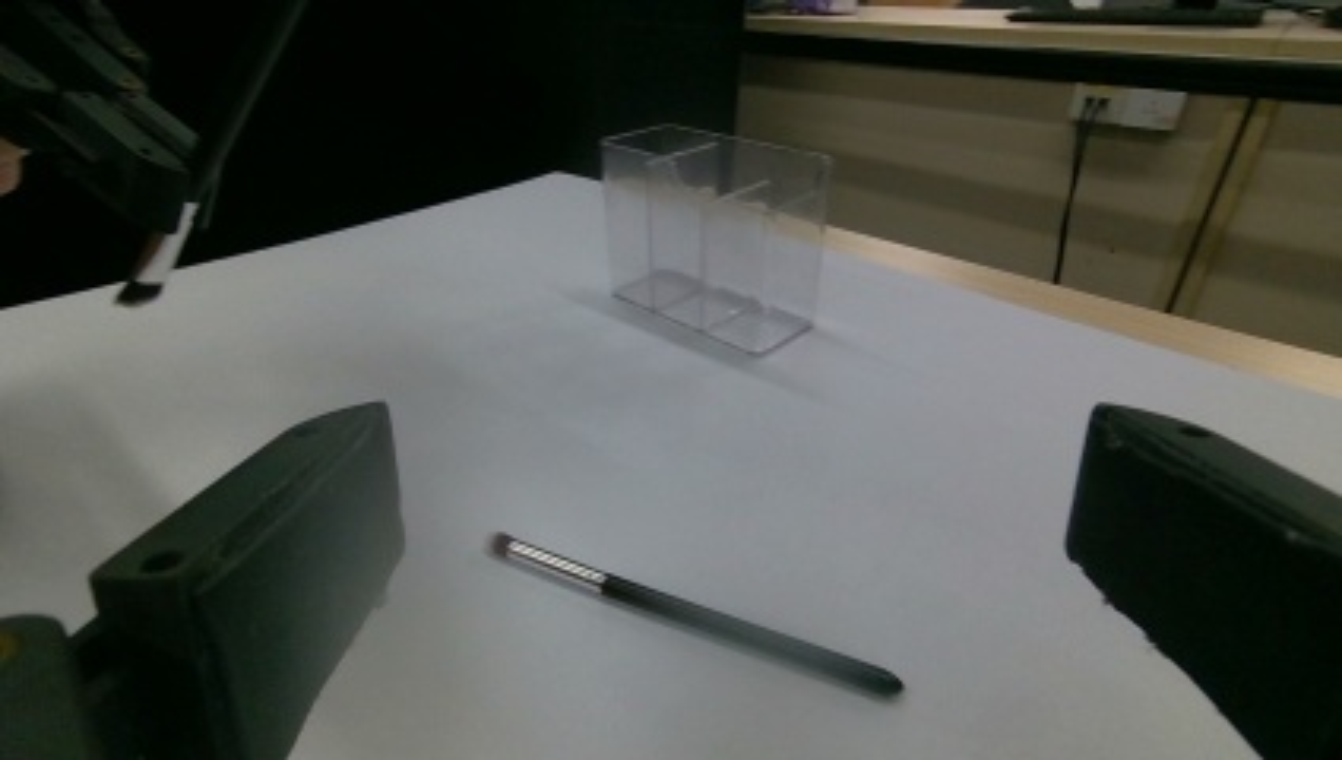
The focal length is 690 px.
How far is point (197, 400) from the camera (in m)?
0.356
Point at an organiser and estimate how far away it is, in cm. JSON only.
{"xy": [688, 213], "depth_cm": 37.5}
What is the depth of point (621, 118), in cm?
119.6
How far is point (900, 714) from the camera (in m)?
0.203
